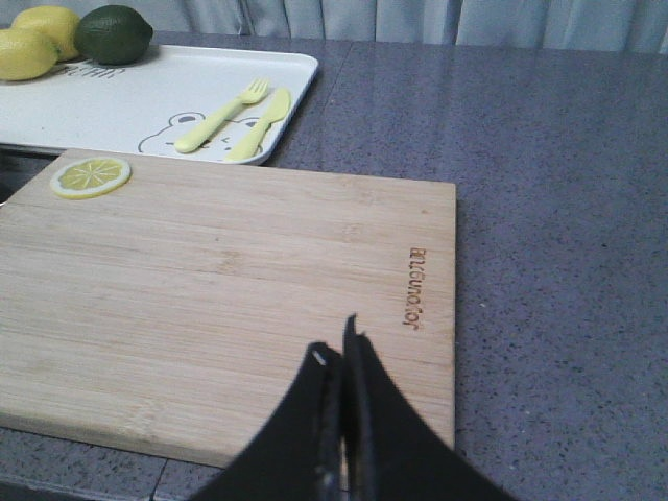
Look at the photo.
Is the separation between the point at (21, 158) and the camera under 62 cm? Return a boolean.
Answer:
True
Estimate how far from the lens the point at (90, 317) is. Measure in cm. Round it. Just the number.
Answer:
29
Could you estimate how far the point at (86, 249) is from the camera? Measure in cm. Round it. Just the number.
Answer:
34
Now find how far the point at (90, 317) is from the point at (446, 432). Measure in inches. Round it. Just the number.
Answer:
8
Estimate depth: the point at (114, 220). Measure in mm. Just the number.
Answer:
365
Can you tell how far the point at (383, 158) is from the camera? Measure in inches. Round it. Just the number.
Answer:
18
